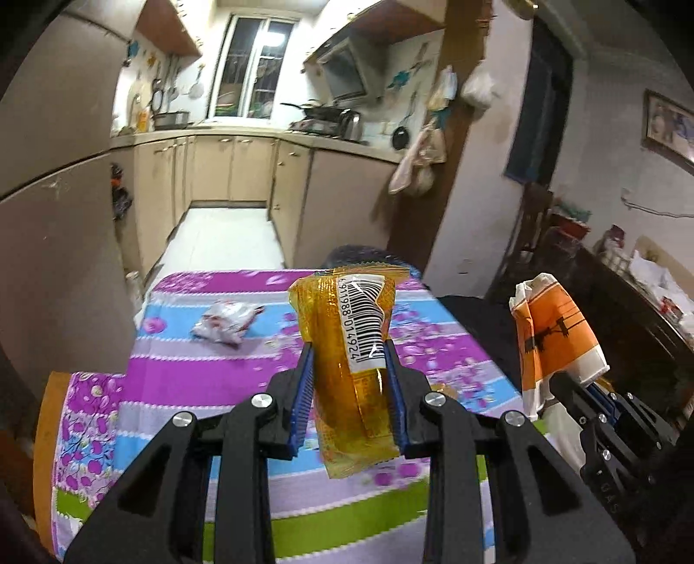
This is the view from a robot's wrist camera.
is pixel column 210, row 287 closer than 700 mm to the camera yes
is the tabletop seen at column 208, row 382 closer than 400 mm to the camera yes
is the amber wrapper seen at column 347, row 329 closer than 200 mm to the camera yes
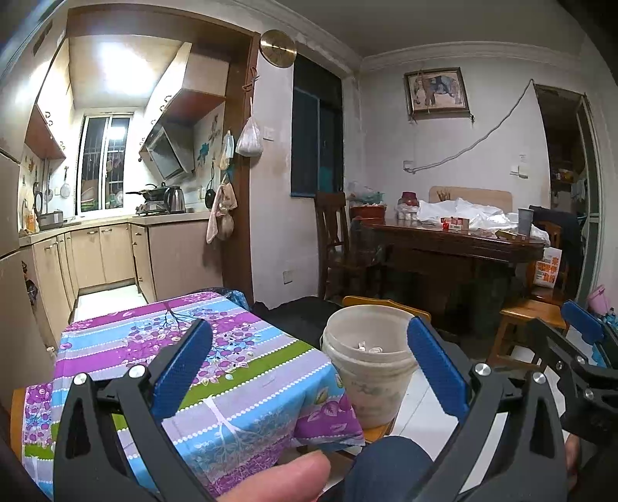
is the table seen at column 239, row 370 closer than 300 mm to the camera no
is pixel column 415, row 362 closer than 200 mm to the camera no
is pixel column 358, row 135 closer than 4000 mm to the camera yes
